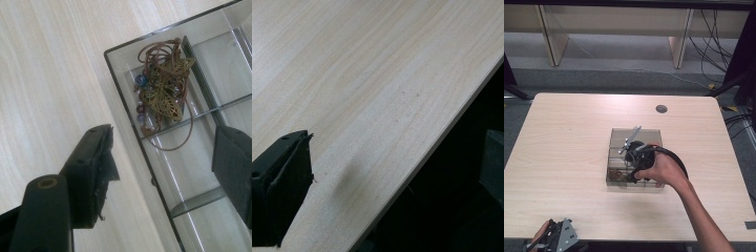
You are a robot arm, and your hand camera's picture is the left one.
[request] camera to the surface at (25, 176) distance pls
Options: 0.357 m | 0.058 m | 0.195 m | 0.107 m
[reply] 0.195 m
[request] I need to know which of the surface at (192, 204) and the surface at (42, 190) is farther from the camera.
Options: the surface at (42, 190) | the surface at (192, 204)
[reply] the surface at (192, 204)
[request] What's the camera depth reading for the surface at (203, 34)?
Options: 0.177 m | 0.333 m
[reply] 0.177 m
[request] Range to the surface at (22, 139)?
Options: 0.199 m | 0.311 m | 0.127 m | 0.082 m
[reply] 0.199 m
[request] The surface at (42, 190) and the surface at (192, 204): distance?
Options: 0.139 m | 0.073 m
[reply] 0.139 m
[request] Camera-to-surface at (29, 162) range?
Options: 0.062 m | 0.196 m | 0.110 m | 0.035 m
[reply] 0.196 m
